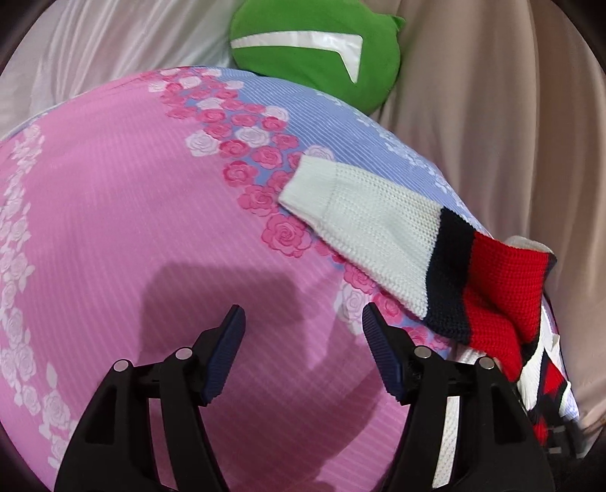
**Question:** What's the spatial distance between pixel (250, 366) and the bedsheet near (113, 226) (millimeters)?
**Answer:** Roughly 127 mm.

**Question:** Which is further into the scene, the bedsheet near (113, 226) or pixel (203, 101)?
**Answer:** Pixel (203, 101).

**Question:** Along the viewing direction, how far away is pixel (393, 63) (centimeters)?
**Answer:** Roughly 32.2 cm.

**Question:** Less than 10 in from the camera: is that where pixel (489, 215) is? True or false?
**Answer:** False.

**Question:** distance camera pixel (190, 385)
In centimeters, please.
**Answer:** Roughly 6.1 cm.

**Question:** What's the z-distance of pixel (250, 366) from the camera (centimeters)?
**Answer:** Roughly 11.0 cm.

